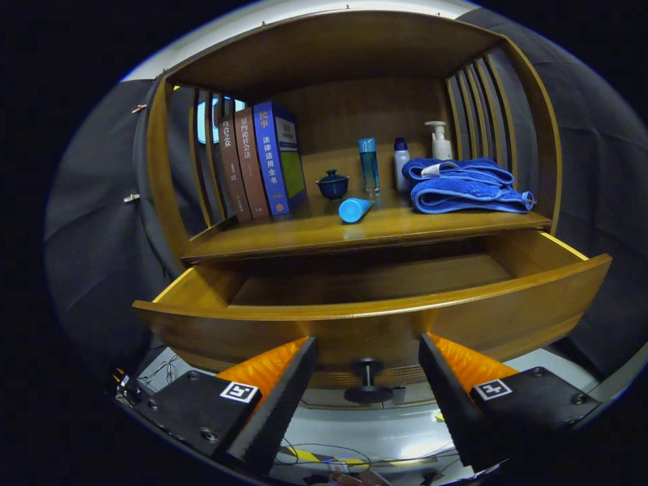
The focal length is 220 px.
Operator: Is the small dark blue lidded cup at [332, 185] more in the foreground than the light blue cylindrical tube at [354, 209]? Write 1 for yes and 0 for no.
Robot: 0
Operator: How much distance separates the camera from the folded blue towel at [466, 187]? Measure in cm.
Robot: 23.7 cm
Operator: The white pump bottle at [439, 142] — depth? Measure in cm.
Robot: 38.8 cm
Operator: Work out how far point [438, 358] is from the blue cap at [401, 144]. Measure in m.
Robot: 0.463 m
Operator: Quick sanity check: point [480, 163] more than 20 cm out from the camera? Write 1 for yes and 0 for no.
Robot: 1
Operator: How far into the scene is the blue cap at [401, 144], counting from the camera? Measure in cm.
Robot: 41.3 cm
